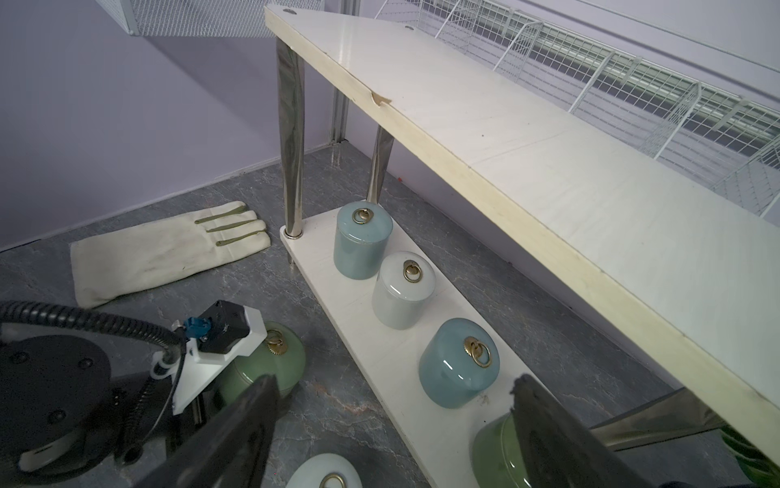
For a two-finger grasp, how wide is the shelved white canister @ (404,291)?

About 6.6 cm

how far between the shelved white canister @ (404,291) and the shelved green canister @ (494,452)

About 17.3 cm

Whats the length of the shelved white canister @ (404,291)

About 10.1 cm

